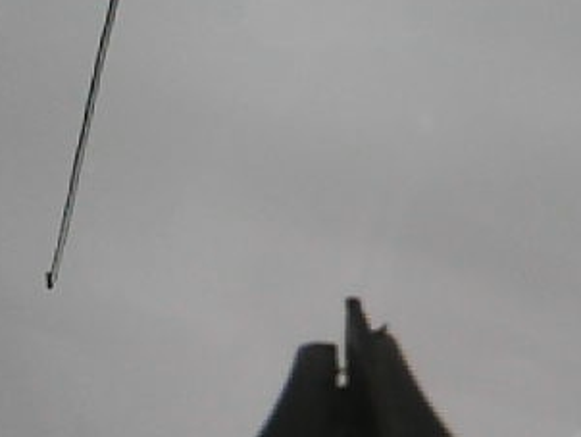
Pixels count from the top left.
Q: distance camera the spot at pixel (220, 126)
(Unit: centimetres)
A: roughly 40 centimetres
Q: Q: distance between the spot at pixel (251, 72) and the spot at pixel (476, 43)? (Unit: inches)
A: roughly 4 inches
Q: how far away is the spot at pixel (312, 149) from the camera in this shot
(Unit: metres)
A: roughly 0.39 metres
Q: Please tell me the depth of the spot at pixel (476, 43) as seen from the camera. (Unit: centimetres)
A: roughly 35 centimetres
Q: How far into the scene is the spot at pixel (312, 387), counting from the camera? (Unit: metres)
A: roughly 0.10 metres
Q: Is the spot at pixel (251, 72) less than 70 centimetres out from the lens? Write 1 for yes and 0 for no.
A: 1
